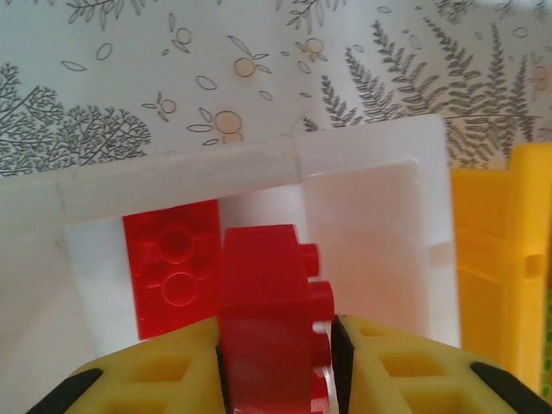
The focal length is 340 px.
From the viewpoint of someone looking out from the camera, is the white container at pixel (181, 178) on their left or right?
left
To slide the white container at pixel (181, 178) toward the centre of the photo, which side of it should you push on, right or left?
left
